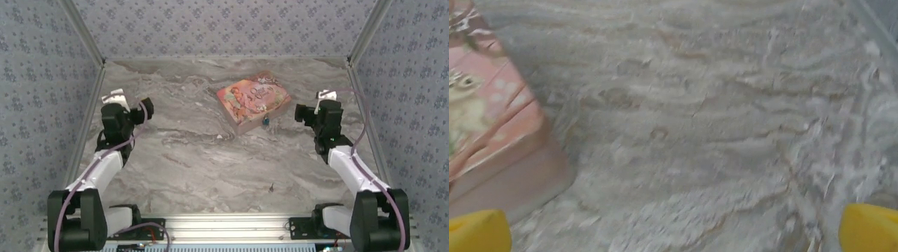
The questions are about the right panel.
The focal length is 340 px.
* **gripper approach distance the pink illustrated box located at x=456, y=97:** 11 cm
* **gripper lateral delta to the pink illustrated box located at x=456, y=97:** Left: 13 cm
